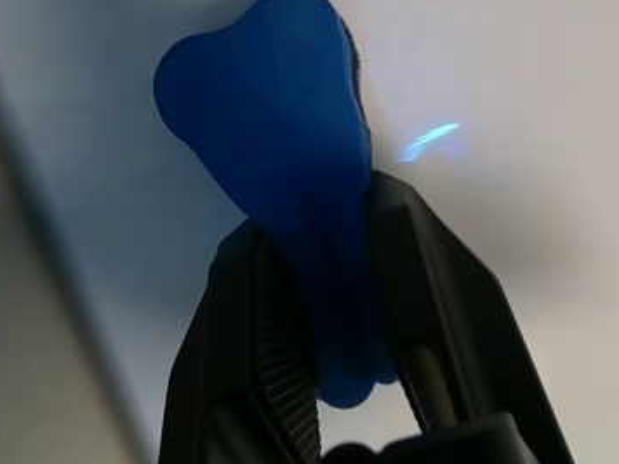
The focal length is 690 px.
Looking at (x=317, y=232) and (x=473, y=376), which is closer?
(x=473, y=376)

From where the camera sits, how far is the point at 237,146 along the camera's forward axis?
12.0 centimetres

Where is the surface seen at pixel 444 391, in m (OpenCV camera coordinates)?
(0.017, 0.019, 0.086)

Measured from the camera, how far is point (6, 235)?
179 millimetres

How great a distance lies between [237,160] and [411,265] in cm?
3.9

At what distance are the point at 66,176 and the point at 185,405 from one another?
0.098 meters

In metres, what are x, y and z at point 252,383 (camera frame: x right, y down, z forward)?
(-0.008, 0.020, 0.095)

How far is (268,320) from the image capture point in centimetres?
10.7

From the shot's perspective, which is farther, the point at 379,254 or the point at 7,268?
the point at 7,268

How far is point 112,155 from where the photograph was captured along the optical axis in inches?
6.63

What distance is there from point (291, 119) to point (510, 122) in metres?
0.051

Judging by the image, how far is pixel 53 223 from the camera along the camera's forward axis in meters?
0.183

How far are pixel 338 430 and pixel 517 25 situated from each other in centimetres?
9.6

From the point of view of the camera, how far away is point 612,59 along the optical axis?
0.131 meters

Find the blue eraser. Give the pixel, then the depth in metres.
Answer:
[272,138], 0.118 metres

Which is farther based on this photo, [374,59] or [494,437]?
[374,59]

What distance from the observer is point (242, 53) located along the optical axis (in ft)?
0.378

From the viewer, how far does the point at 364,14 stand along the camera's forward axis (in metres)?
0.136
